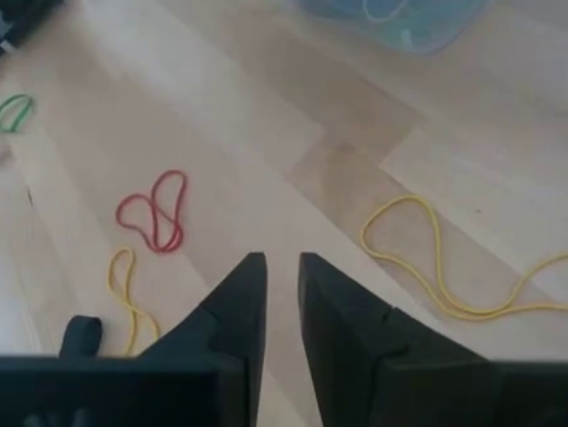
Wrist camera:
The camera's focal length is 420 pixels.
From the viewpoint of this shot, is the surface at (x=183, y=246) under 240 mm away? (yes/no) no
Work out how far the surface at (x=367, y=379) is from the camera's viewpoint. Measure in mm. 70 mm
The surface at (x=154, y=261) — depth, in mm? 321 mm
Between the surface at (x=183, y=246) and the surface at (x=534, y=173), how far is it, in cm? 23.2 cm
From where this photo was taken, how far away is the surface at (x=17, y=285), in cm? 36.1 cm
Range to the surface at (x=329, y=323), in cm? 8.6 cm
